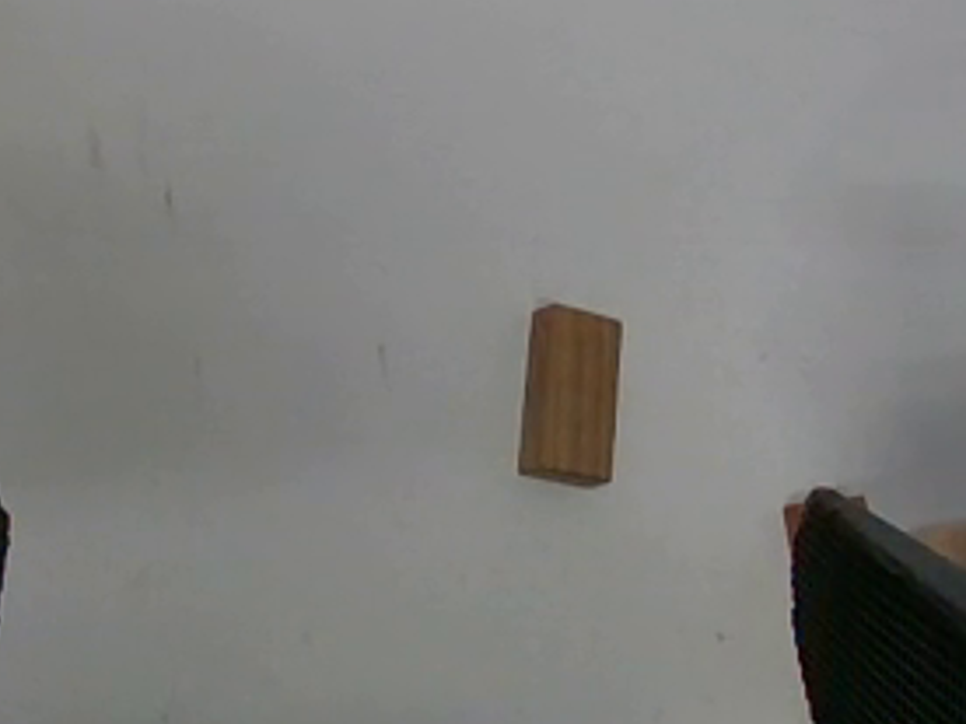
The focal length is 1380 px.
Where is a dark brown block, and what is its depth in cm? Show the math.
Position in the image: (568, 431)
Edges: (564, 480), (579, 312)
Size in the image = √((579 - 564)² + (480 - 312)²) = 169 px
Physical size ≈ 6.0 cm
Depth = focal length × physical size / size in the image = 1380 × 6.0 / 169 = 49.0 cm
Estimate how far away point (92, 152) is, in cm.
43.3
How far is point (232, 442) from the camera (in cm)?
43.4
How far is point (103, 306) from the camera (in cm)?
42.5
